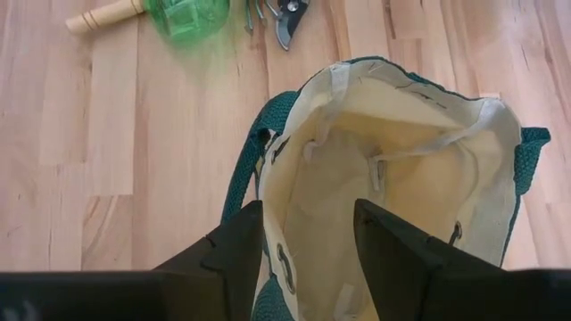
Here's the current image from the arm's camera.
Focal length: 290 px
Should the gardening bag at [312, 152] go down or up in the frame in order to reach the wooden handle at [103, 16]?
Up.
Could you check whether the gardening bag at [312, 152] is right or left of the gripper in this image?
Right.
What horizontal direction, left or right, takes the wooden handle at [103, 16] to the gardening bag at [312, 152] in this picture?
Right.
